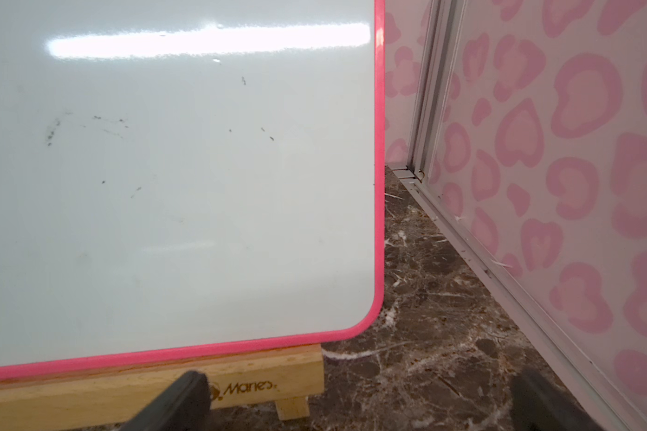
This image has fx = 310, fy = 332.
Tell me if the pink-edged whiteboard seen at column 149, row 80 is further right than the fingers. Nope.
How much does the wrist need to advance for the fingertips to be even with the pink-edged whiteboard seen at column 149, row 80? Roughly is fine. Approx. 10 centimeters.
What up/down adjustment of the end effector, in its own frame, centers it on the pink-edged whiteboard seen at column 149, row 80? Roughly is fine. Up by 7 centimeters.
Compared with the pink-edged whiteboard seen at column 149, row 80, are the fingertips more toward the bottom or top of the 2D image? Bottom.
